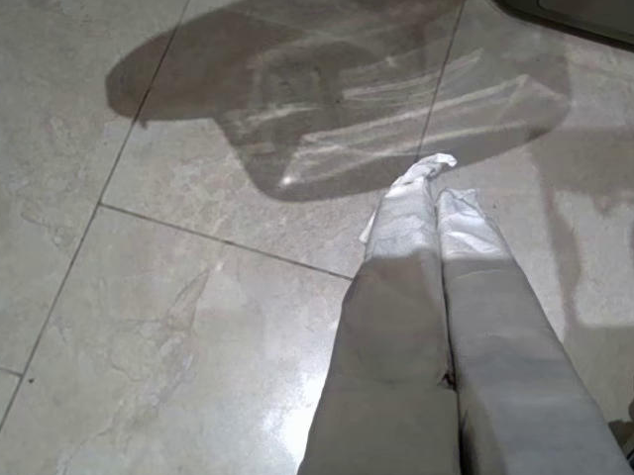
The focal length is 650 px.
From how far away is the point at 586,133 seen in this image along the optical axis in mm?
752

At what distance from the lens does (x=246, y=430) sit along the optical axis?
0.685 metres

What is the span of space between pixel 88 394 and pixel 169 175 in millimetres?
257

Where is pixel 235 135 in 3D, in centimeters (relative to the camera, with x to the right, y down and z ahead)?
(-9.5, -12.2, 77.6)

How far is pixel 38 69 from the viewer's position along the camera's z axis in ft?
2.667

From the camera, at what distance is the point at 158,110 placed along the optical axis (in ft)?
2.592

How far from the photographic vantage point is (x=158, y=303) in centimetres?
72.7

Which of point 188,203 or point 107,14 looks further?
point 107,14

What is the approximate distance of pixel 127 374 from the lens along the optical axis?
0.709m

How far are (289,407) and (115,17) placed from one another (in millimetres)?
526

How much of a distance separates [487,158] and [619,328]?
0.244 m

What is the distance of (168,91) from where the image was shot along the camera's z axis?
79.6cm

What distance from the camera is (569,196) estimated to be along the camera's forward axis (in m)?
0.732

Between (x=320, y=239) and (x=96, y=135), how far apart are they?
296 mm

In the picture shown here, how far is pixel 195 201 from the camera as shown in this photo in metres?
0.757

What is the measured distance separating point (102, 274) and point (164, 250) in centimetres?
7.3

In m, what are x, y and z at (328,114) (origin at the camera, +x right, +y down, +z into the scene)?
(0.015, -0.148, 0.777)

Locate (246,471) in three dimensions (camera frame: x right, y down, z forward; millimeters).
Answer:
(-72, 243, 675)

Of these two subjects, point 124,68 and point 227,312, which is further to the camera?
point 124,68

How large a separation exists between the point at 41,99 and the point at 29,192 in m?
0.118

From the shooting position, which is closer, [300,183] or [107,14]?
[300,183]
